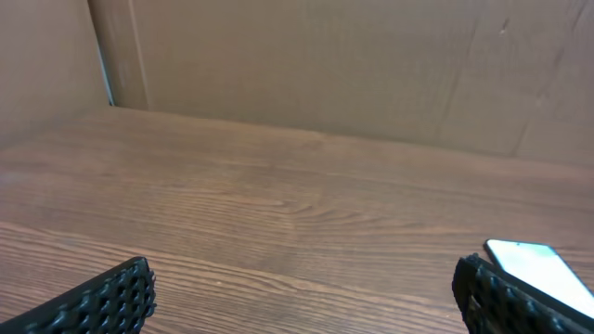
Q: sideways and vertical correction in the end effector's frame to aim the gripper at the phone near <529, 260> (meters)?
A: right by 0.26 m / down by 0.16 m
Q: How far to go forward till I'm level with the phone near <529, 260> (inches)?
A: 7 in
